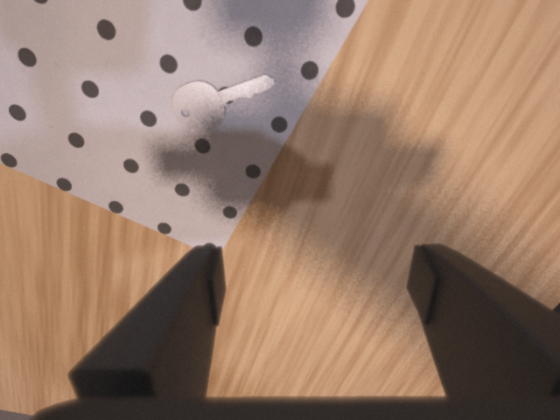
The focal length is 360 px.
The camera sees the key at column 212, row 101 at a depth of 17 cm.
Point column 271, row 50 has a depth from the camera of 16 cm.
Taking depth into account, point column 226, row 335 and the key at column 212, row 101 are 17 cm apart.
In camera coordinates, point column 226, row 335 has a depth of 26 cm.
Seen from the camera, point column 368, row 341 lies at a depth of 26 cm.
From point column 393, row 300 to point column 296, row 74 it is 16 cm.
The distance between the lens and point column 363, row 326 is 25 cm.
